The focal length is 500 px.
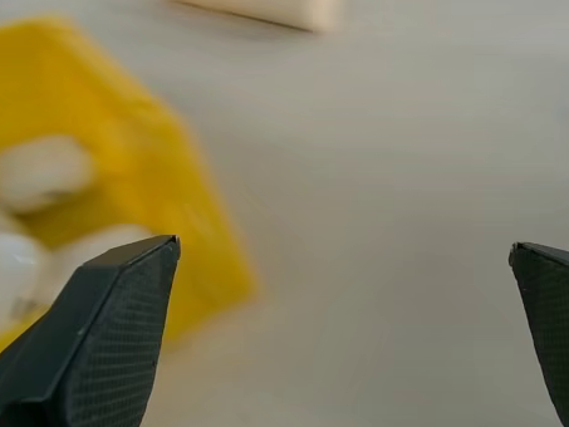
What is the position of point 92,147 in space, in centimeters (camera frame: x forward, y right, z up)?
(25.7, -9.7, 3.3)

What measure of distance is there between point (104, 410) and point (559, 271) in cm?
7.4

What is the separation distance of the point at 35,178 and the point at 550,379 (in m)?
0.23

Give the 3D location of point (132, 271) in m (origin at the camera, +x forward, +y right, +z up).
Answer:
(0.077, -0.023, -0.009)

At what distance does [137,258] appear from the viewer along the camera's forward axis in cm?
8.1

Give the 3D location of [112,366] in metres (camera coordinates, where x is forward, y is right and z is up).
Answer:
(0.068, -0.023, -0.021)

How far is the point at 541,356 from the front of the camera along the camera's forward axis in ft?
0.29

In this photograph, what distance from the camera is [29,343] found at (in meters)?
0.06

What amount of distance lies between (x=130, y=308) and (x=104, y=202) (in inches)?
7.53

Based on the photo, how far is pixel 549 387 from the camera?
8.4cm

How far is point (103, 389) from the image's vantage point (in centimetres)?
6.6

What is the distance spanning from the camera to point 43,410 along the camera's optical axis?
2.21 inches

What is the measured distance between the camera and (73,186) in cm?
24.9

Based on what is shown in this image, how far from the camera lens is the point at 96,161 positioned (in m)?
0.26

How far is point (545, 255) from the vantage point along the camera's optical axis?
0.284 ft
